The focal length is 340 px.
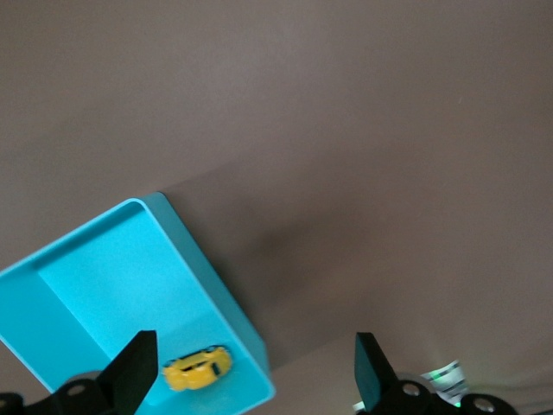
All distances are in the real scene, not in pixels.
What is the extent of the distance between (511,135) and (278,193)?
1.164 feet

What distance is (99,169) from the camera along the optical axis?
1.498ft

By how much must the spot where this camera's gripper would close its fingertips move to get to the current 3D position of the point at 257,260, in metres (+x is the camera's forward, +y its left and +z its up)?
(0.343, 0.023, -0.012)

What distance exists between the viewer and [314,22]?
43.4cm

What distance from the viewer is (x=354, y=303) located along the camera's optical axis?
0.538 meters

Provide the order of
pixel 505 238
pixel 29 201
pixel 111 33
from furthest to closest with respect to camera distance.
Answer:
pixel 505 238 > pixel 29 201 > pixel 111 33

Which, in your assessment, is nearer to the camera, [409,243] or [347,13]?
[347,13]

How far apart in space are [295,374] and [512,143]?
49.9 centimetres

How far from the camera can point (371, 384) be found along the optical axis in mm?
120

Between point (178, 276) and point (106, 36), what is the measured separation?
0.334 m

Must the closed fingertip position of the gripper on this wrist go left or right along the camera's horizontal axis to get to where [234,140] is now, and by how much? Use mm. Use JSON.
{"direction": "left", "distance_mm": 51}

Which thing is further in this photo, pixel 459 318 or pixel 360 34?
pixel 459 318

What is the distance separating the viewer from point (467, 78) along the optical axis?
1.530 feet

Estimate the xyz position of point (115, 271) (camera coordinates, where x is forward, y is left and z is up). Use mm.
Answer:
(490, 241, -88)

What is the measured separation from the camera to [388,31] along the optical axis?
1.455ft

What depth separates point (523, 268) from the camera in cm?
54.8

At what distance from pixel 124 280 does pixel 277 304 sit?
0.767ft

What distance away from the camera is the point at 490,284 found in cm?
55.0

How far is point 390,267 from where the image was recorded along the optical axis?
52.8cm

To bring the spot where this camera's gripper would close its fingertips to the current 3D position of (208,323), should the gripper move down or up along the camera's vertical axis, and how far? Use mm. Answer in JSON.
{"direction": "down", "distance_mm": 114}

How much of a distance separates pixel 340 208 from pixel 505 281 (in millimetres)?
315

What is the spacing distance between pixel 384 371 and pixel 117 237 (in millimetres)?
452

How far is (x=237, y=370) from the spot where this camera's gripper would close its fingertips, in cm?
40.7

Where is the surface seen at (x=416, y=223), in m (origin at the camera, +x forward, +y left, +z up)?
(0.513, -0.212, -0.019)

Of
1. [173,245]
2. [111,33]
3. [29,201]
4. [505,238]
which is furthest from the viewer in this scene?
[505,238]

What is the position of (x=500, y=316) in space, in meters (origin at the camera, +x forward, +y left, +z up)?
(0.567, -0.379, -0.179)
